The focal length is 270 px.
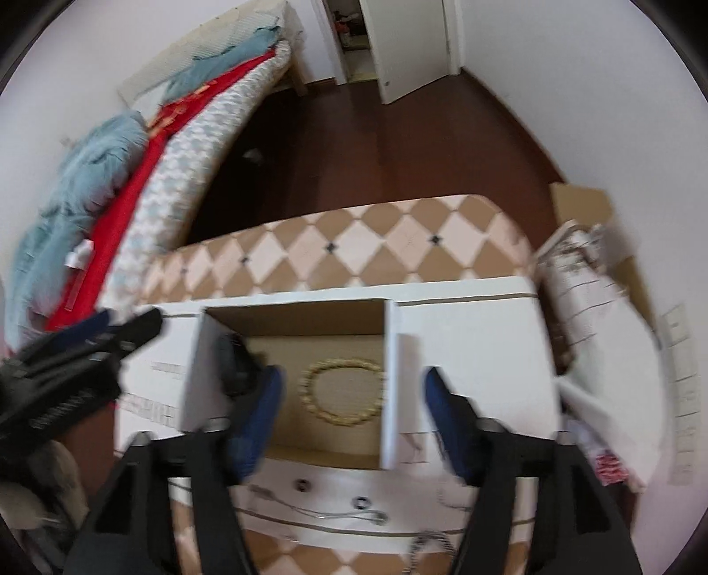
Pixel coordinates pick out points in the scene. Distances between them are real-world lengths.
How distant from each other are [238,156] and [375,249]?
1.47 m

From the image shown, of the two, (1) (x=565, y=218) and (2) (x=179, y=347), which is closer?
(2) (x=179, y=347)

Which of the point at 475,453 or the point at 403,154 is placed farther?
the point at 403,154

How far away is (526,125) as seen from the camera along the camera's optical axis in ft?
2.95

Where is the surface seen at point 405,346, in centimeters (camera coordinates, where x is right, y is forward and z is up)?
(5.1, 25.2, -4.3)

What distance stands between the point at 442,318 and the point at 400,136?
1.19m

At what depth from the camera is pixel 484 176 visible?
91.5 centimetres

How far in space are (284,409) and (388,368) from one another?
0.432 ft

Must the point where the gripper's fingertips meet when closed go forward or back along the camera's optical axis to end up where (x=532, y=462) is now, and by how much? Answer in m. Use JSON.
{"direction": "back", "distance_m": 0.073}

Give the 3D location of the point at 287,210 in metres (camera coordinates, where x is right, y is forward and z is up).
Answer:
(-0.257, 1.030, 0.360)

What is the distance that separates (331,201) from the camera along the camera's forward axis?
100.3cm

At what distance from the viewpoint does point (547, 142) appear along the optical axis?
784 millimetres

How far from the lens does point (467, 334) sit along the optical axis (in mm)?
244

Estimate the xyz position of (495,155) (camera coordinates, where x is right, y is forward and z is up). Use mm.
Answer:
(634, 960, 644)

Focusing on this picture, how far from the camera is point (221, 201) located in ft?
3.85

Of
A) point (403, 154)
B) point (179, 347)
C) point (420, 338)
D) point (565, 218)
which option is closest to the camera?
point (420, 338)

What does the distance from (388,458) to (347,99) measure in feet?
6.29

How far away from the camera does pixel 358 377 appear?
0.25 meters

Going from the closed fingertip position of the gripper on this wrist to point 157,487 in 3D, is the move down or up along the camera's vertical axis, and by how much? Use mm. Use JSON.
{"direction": "down", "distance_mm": 17}

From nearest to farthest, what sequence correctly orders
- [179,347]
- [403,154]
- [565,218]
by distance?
[179,347] < [565,218] < [403,154]

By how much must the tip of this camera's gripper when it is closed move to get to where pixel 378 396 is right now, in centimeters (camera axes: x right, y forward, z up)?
(2.2, 10.5, -4.9)

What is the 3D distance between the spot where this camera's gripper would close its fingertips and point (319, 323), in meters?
0.12

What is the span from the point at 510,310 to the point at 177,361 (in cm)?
40.0

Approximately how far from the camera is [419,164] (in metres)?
1.00

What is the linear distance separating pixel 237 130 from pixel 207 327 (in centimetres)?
83.0

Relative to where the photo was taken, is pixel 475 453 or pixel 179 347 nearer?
pixel 475 453

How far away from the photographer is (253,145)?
1367 millimetres
